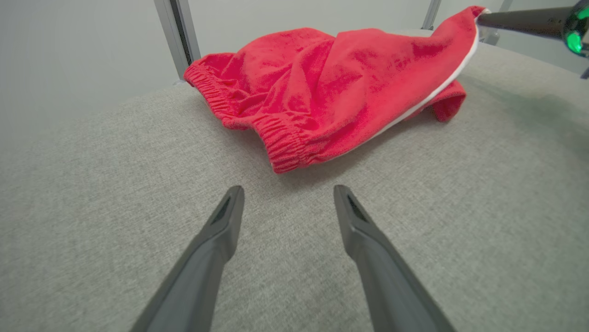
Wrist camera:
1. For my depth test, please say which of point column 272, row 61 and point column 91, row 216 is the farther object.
point column 272, row 61
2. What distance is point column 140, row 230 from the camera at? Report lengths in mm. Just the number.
119
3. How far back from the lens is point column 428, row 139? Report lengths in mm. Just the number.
180
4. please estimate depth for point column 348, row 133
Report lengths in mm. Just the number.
144
